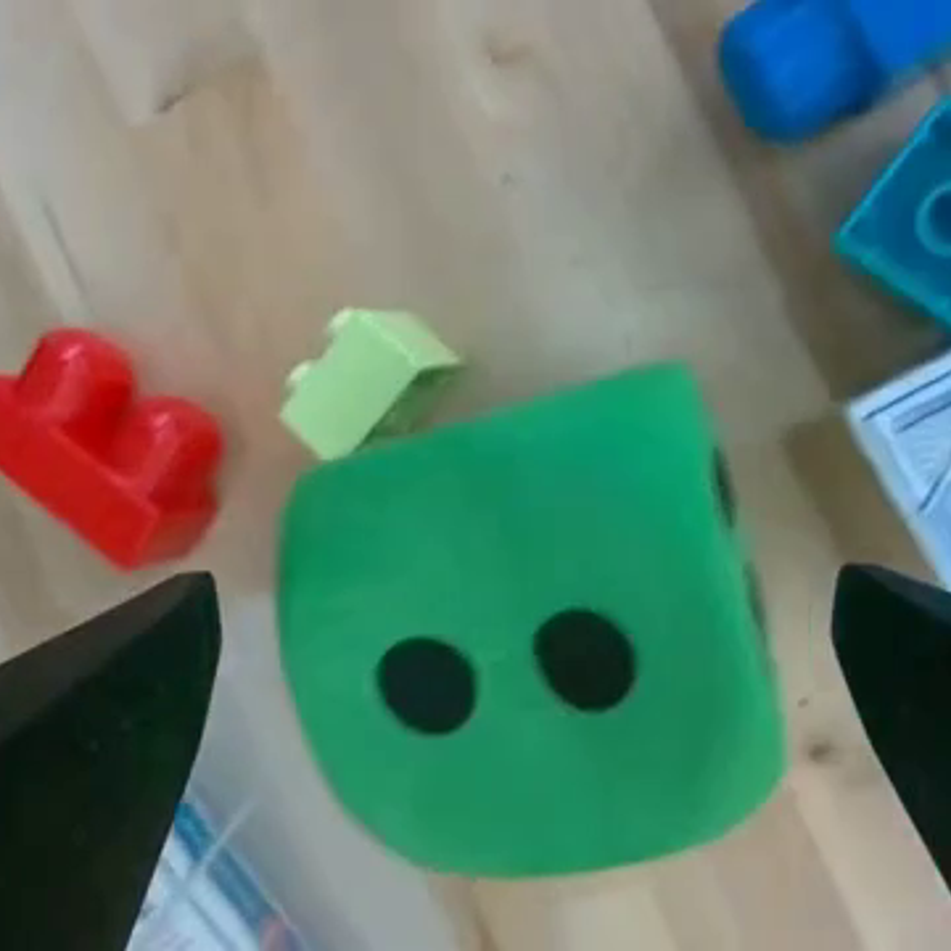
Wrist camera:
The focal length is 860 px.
Would the red block seen at (109, 453) take up more of the picture if it were relocated to the green die seen at (527, 659)'s position?
(a) yes
(b) no
a

Which way, left or right in the camera's view, would the green die seen at (527, 659) move if kicked on the side turned toward the red block seen at (109, 453)?
(a) right
(b) left
a

From the camera's angle, does the red block seen at (109, 453) head right if it's pushed away from the pale green block seen at (360, 392)?
(a) yes
(b) no
b

With a barrier placed midway between the pale green block seen at (360, 392) and the green die seen at (527, 659), which side of it in the image, right or left, would the arm reach to grab the green die seen at (527, 659)?
(a) left
(b) right
b

If the camera faces along -z, as in OpenGL, which would have the larger z coordinate, the red block seen at (109, 453) or the green die seen at (527, 659)?
(a) the green die
(b) the red block
a

